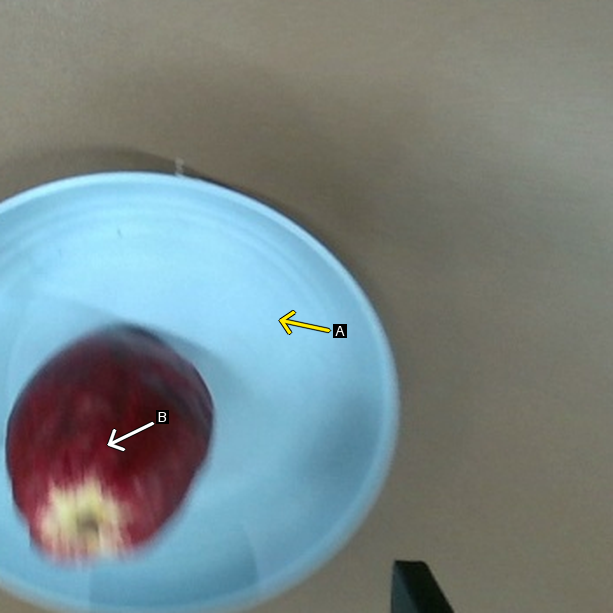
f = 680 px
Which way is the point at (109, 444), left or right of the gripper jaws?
left
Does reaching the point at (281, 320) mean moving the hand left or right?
right
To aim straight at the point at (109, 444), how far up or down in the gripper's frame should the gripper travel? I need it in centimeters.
2.6 up
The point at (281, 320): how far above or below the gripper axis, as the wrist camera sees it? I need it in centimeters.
6.2 up
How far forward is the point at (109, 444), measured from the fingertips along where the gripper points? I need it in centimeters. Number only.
5.3
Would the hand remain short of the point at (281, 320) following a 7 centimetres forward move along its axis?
yep
